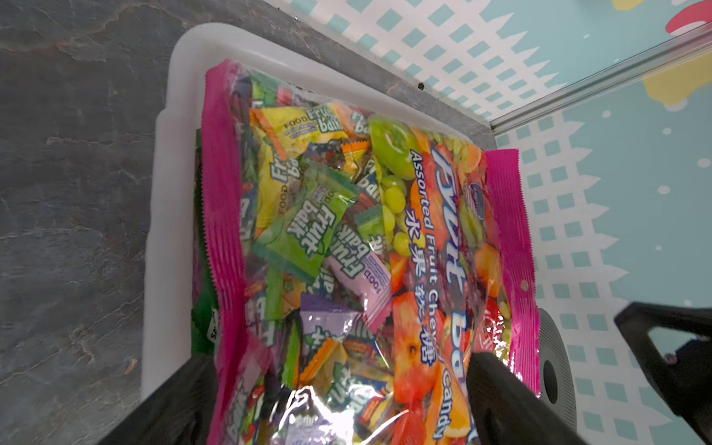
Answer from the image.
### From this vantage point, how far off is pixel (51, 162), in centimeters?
Its depth is about 17.8cm.

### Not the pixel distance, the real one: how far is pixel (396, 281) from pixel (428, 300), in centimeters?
Approximately 2.7cm.

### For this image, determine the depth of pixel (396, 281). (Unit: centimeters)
About 14.2cm from the camera.

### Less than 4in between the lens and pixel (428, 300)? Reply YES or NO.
NO

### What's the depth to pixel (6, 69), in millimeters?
Approximately 169mm.

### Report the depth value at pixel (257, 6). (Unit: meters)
Pixel (257, 6) sits about 0.314m away.

